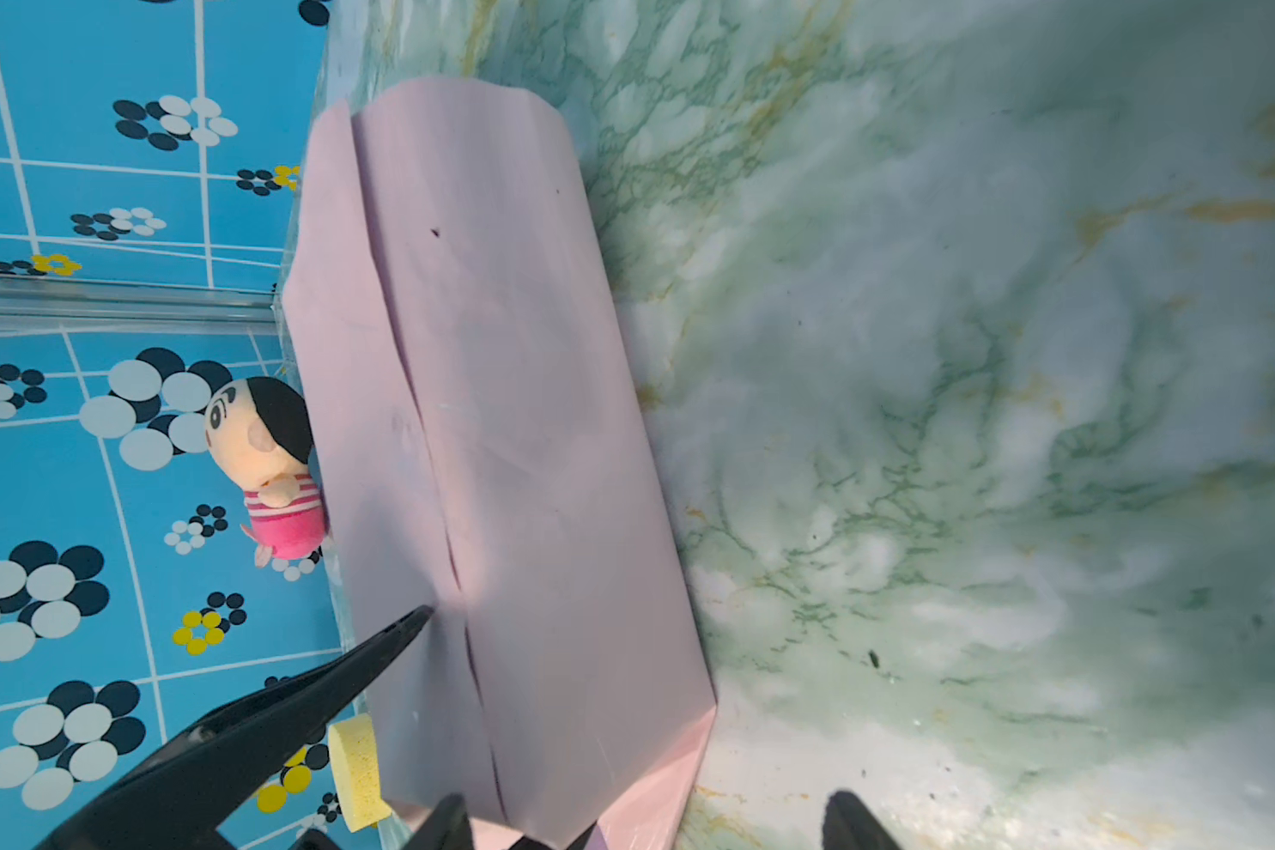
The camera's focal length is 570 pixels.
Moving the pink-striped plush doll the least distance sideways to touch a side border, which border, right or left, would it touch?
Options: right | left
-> left
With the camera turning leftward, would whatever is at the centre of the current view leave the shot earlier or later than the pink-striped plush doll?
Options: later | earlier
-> earlier
